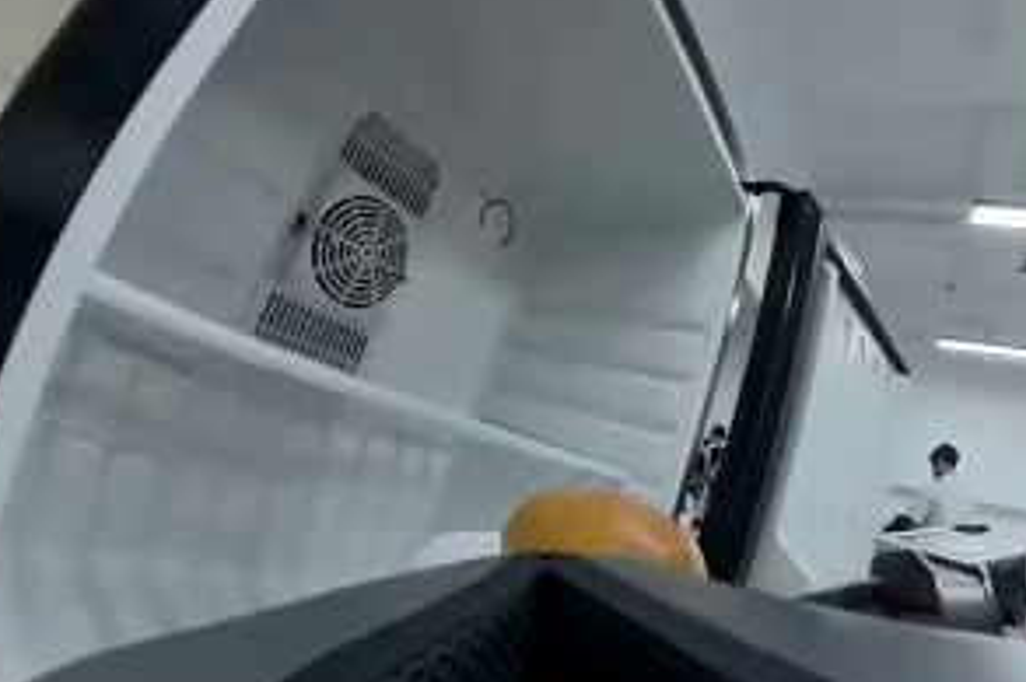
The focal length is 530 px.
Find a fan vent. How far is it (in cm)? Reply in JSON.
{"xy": [358, 253], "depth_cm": 35.0}
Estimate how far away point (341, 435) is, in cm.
36.7
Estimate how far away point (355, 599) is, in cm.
8.2
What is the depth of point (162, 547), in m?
0.26
